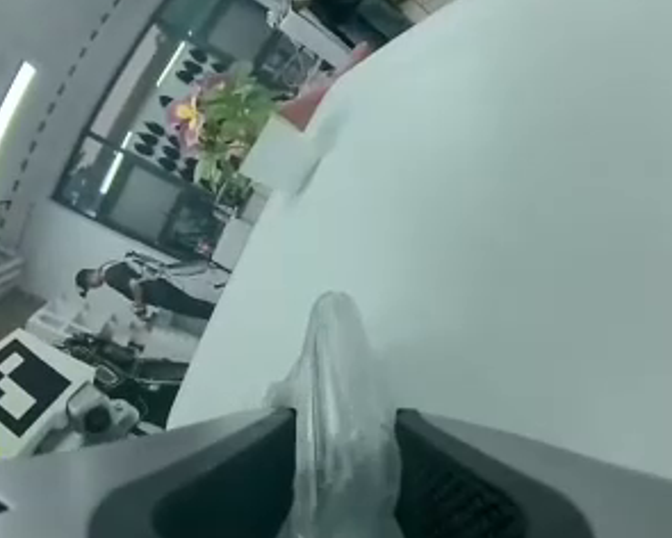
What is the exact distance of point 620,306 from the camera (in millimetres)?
74

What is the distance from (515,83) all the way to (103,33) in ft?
15.663

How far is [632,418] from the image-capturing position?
0.062 metres

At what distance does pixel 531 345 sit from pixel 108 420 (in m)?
0.228

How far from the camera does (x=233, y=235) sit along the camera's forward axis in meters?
4.235

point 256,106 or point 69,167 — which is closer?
point 256,106

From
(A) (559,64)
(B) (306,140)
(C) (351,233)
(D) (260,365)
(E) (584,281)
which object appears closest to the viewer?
(E) (584,281)

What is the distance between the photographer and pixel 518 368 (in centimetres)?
9.4

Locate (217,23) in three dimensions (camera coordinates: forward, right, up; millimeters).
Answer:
(3748, -1581, 3146)

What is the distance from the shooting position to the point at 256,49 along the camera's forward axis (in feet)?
13.104

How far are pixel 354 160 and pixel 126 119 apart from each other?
460.5cm

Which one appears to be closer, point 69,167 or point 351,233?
point 351,233

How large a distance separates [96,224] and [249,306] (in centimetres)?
451.0

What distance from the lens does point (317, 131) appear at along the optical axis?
41.9 centimetres

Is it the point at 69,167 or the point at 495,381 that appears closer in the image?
the point at 495,381

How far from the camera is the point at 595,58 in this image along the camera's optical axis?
3.96 inches

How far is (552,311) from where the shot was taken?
0.299ft

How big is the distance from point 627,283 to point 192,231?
15.295ft

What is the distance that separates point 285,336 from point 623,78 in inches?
9.77

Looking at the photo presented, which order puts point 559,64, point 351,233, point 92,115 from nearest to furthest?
point 559,64 → point 351,233 → point 92,115

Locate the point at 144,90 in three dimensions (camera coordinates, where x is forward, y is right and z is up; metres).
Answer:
(3.653, -2.393, 2.167)

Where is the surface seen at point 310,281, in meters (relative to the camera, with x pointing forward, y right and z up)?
(0.254, -0.019, -0.009)

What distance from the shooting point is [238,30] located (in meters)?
3.859
